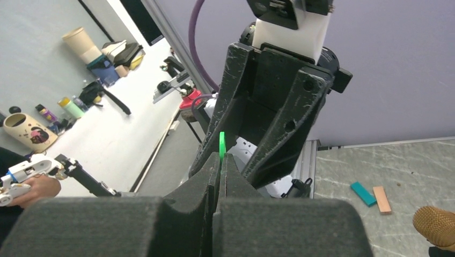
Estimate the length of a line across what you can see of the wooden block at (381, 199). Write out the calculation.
Real size ≈ 7.5 cm
Edge pixels: (377, 186), (386, 213)
Size in pixels = √((386 − 377)² + (213 − 186)²) = 28 px
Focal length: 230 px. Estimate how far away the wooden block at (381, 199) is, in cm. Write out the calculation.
Distance from the camera = focal length × real size / size in pixels = 230 × 7.5 / 28 = 61.6 cm
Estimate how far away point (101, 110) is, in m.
2.468
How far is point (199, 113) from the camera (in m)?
0.499
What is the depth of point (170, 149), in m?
2.848
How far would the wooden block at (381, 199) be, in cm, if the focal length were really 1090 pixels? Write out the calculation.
Distance from the camera = focal length × real size / size in pixels = 1090 × 7.5 / 28 = 292.0 cm
